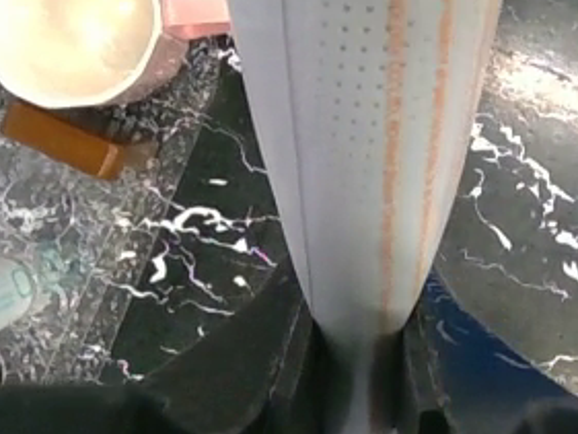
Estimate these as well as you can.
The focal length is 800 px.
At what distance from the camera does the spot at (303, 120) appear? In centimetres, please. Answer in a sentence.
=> Measured from the camera, the spot at (303, 120) is 7.8 cm away.
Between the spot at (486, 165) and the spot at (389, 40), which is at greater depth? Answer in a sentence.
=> Looking at the spot at (486, 165) and the spot at (389, 40), the one further back is the spot at (486, 165).
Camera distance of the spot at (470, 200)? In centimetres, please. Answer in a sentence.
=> The range from the camera to the spot at (470, 200) is 46.1 cm.
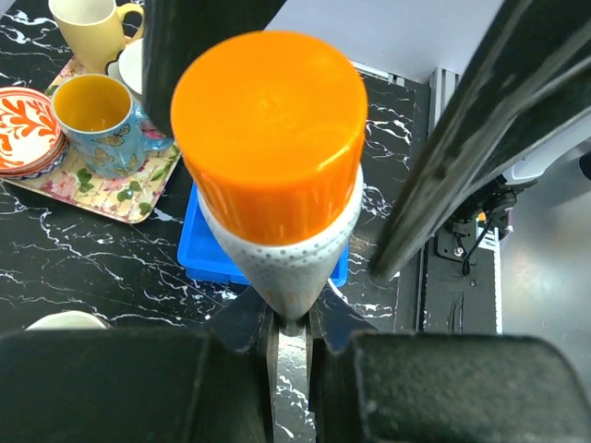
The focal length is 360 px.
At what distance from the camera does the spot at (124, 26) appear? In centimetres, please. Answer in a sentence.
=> Measured from the camera, the spot at (124, 26) is 60.9 cm away.
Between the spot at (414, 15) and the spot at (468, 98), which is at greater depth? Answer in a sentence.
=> Looking at the spot at (414, 15) and the spot at (468, 98), the one further back is the spot at (414, 15).
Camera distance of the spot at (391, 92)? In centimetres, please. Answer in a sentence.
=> The range from the camera to the spot at (391, 92) is 68.4 cm.
